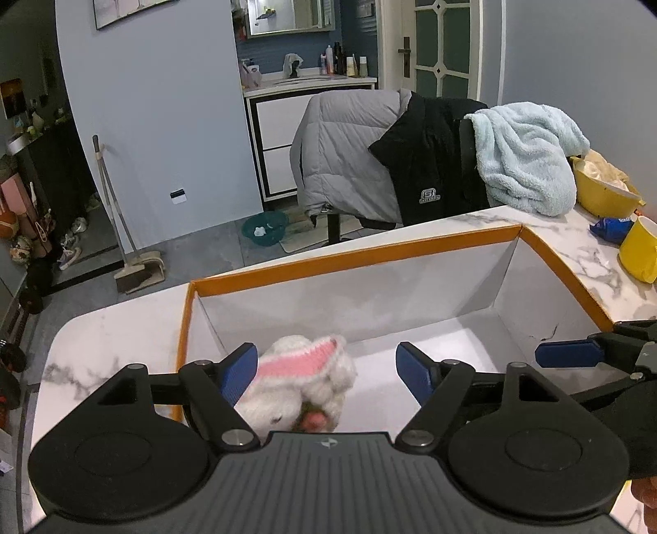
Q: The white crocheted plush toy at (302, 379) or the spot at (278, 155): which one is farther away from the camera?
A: the spot at (278, 155)
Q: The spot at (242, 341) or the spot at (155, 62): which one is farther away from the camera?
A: the spot at (155, 62)
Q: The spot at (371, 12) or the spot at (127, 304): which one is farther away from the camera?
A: the spot at (371, 12)
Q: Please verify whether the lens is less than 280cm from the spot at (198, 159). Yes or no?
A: yes
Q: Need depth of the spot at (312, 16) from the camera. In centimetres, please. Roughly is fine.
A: 154cm
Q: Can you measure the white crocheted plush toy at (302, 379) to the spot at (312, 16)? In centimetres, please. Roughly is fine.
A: 228cm
